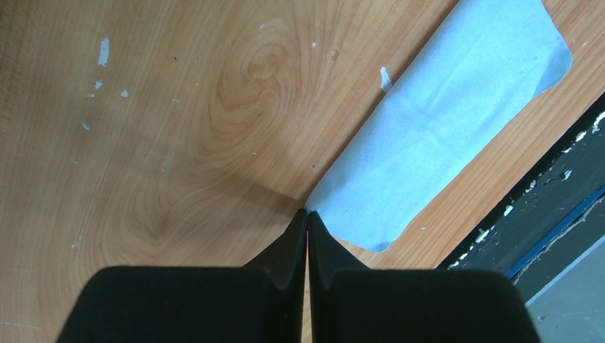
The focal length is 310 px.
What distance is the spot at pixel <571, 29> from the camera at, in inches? Approx. 5.4 in.
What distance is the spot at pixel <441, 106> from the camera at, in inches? Approx. 5.5 in.
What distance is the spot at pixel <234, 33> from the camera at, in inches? Approx. 4.1 in.
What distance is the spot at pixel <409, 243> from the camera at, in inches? Approx. 7.3 in.
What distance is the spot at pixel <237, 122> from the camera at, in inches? Approx. 4.7 in.
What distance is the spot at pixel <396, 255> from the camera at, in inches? Approx. 7.4 in.
